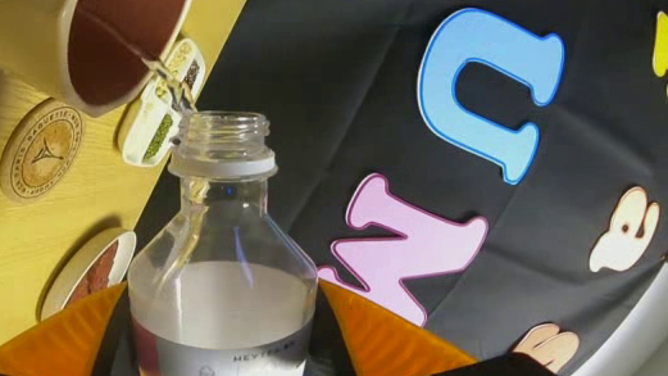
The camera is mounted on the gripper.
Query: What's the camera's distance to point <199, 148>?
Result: 11.0 cm
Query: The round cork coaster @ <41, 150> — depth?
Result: 22.4 cm
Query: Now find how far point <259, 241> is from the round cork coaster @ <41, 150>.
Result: 20.2 cm
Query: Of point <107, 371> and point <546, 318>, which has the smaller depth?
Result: point <107, 371>
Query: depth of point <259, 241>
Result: 11.7 cm
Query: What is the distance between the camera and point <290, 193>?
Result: 72.4 cm
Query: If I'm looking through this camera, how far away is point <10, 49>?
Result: 7.5 cm
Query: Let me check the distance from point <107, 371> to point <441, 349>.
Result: 8.5 cm
